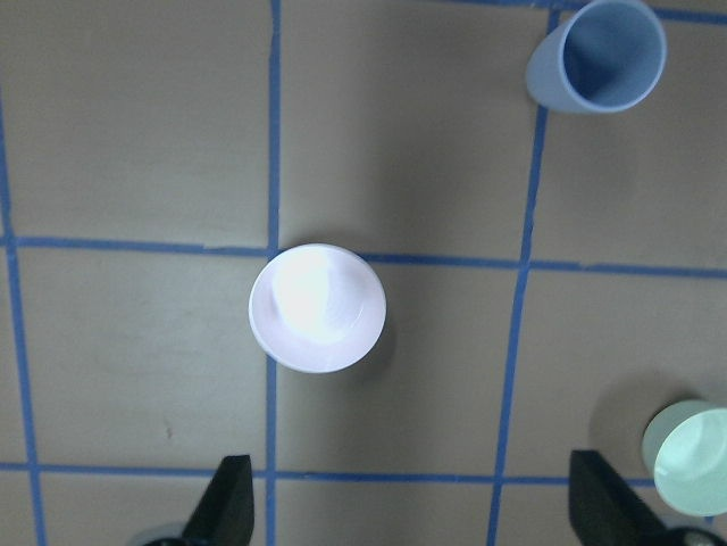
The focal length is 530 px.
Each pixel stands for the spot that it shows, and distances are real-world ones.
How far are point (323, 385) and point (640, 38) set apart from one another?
40.1cm

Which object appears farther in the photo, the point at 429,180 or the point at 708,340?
the point at 708,340

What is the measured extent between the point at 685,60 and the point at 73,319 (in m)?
0.61

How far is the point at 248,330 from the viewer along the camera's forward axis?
511 millimetres

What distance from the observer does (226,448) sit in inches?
21.14

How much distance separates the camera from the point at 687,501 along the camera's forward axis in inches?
21.08

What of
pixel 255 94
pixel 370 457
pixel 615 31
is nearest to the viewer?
pixel 615 31

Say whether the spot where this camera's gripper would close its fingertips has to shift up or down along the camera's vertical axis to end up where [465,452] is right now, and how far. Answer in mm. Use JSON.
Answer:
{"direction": "down", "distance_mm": 127}

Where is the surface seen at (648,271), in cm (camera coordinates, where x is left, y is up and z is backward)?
(-27.6, 0.4, -51.6)

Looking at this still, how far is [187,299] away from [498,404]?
0.33 m

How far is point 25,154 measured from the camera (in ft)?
1.53

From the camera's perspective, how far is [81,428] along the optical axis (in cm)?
52.5

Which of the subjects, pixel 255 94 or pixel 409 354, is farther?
pixel 409 354

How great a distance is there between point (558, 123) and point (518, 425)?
30.2cm

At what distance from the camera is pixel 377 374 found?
1.728 ft

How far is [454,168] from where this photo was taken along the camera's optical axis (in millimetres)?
486

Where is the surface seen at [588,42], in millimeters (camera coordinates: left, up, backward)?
(-185, 194, -438)

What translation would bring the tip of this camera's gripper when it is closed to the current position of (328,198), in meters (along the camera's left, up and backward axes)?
(0.047, 0.128, -0.326)

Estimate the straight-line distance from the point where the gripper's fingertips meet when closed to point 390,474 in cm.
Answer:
42.0

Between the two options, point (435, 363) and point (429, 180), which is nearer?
point (429, 180)

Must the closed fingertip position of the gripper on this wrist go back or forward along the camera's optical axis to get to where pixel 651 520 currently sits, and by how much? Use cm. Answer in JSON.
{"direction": "back", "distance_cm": 4.9}

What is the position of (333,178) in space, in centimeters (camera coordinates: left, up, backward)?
(3.0, 8.9, -48.2)

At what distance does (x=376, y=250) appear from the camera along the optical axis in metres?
0.50

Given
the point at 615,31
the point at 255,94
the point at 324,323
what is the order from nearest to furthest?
the point at 615,31, the point at 255,94, the point at 324,323

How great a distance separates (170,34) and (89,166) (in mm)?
137

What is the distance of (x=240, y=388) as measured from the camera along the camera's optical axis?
0.52 metres

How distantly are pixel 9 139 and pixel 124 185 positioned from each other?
0.343ft
